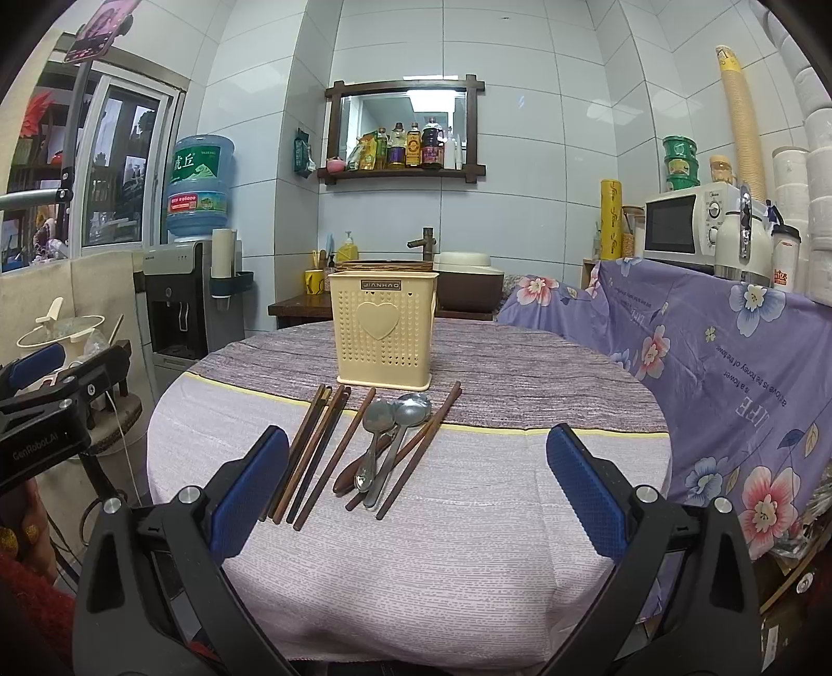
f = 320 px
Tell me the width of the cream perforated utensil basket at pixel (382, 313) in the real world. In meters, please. 0.133 meters
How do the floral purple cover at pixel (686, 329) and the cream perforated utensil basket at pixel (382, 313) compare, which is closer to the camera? the cream perforated utensil basket
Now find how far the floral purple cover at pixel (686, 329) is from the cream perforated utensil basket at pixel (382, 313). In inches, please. 28.7 inches
